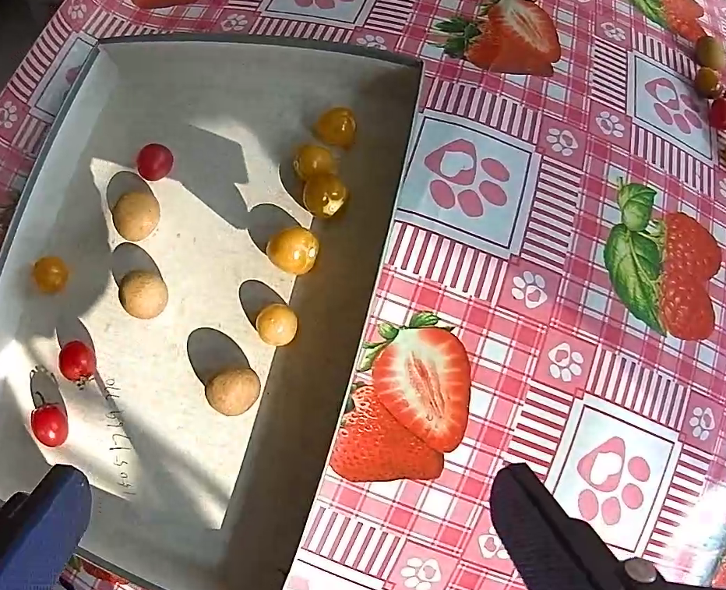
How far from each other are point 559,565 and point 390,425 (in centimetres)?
14.9

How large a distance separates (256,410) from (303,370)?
0.098 feet

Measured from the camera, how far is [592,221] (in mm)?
242

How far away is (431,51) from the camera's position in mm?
273

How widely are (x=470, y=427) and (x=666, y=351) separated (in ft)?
0.397

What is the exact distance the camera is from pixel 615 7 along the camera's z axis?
28.2cm

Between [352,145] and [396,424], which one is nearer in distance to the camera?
[396,424]

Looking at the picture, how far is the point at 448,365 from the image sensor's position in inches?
9.00

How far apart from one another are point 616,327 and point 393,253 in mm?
125

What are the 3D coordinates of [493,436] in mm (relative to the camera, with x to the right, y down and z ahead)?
(65, 67, 219)

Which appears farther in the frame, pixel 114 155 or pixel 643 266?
pixel 114 155

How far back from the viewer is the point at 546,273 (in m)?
0.237

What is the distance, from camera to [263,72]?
0.260 m

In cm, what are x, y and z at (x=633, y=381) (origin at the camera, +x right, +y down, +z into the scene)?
(14.4, 4.1, 22.1)

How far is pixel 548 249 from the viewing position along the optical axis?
240mm

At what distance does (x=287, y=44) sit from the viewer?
24.0 cm

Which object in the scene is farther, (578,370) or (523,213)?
(523,213)

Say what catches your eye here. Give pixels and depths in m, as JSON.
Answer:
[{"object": "tablecloth", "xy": [534, 284], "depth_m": 0.236}]
